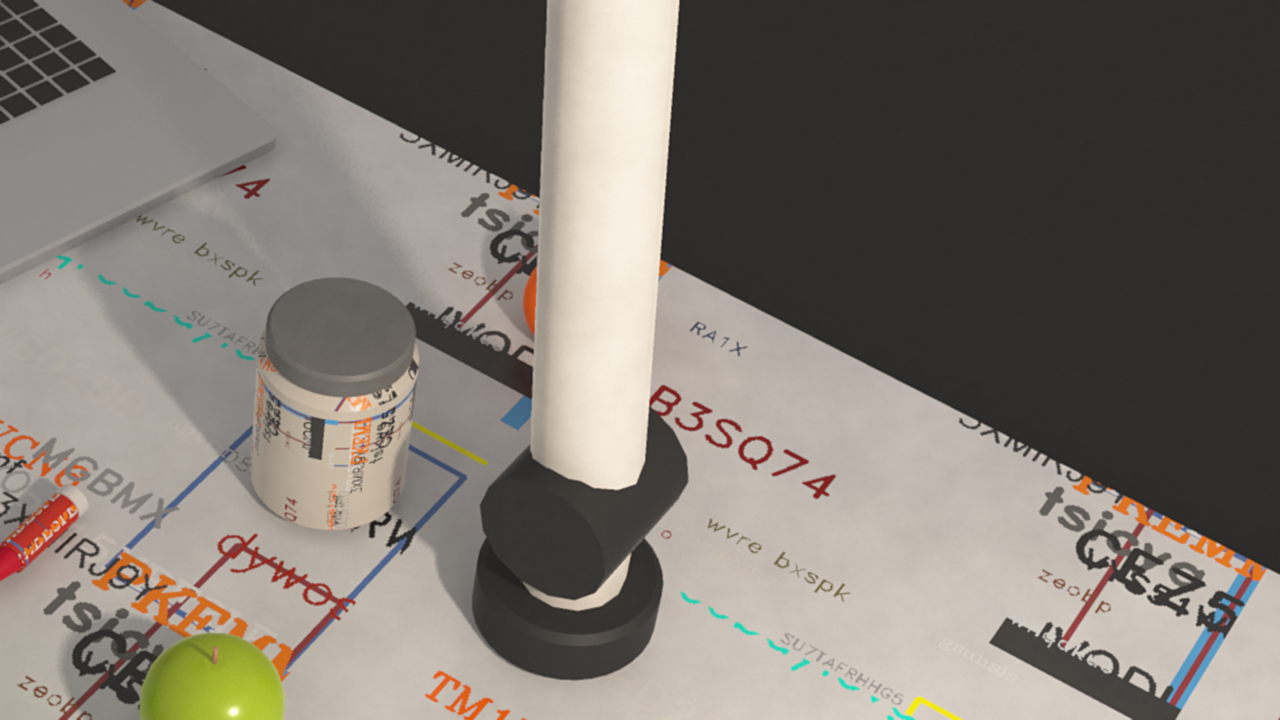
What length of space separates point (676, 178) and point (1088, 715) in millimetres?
1253

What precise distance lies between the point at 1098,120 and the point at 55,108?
138.1 centimetres

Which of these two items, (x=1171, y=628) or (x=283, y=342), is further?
(x=1171, y=628)

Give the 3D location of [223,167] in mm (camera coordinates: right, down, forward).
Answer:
(-242, -112, 1692)

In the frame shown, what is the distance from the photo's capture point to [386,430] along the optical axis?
1.47 meters

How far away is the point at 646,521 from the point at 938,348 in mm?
1183

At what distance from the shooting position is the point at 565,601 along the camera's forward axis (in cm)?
145.0

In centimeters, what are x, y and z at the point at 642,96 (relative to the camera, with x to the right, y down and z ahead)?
(0.1, -11.3, 124.4)

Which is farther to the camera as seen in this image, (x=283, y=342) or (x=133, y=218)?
(x=133, y=218)

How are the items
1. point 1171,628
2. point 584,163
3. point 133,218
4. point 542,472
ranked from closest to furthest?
1. point 584,163
2. point 542,472
3. point 1171,628
4. point 133,218

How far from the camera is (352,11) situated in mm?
2793

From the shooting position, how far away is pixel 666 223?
8.657 ft

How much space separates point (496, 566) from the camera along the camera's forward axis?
1.47 meters

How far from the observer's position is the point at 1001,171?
9.046 ft

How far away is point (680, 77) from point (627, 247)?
1.51m

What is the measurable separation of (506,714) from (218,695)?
0.16 metres

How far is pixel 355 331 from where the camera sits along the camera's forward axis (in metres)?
1.46

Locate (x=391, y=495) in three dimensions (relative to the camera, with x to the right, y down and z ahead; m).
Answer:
(-0.129, 0.071, 1.517)

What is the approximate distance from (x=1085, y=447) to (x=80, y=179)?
3.657ft

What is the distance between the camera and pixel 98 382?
156.8 cm

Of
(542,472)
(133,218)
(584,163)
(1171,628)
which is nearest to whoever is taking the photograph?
(584,163)

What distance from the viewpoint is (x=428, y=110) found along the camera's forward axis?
8.873 ft
